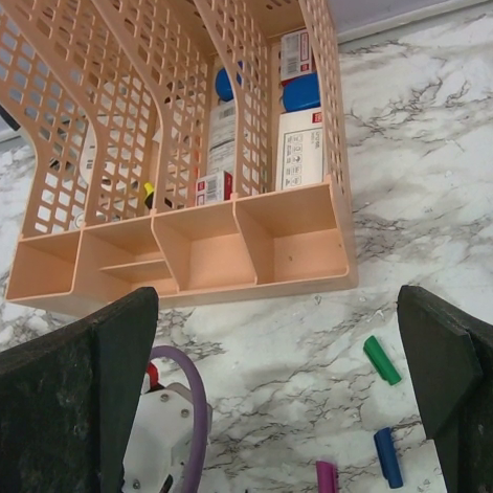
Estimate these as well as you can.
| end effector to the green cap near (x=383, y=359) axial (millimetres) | 60 |
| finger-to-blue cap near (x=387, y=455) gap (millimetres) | 231 |
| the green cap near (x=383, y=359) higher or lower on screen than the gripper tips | lower |
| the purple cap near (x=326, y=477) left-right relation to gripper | right |
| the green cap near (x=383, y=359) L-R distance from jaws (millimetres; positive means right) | 80 |
